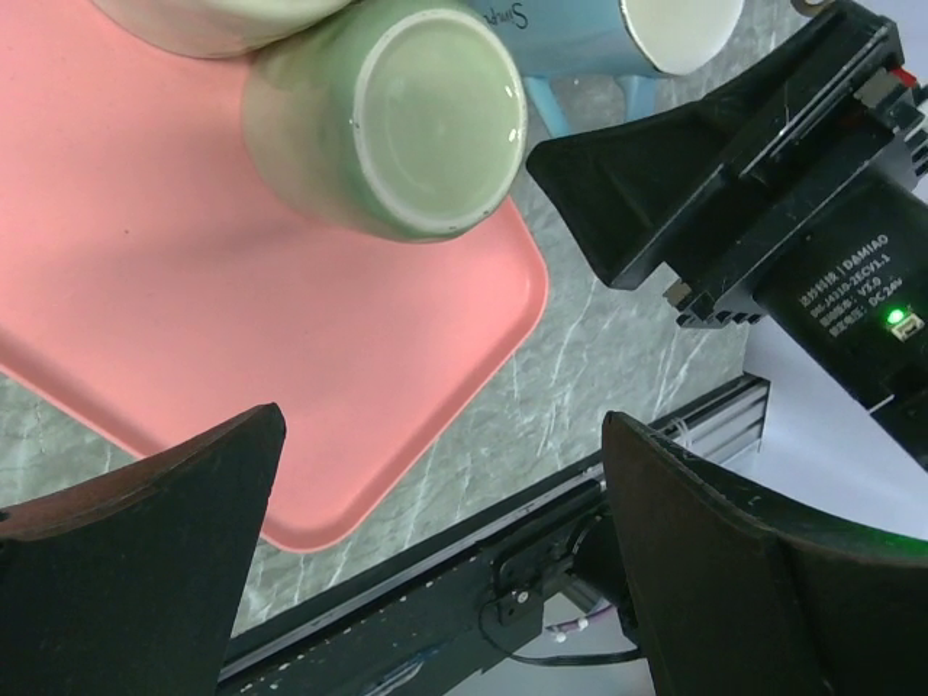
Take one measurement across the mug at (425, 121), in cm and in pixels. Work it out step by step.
Physical size ≈ 11.3 cm
Edges: (244, 121), (525, 121)
Size in pixels = 525 - 244 = 281 px
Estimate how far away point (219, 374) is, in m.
0.261
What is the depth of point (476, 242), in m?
0.325
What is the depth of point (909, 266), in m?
0.166
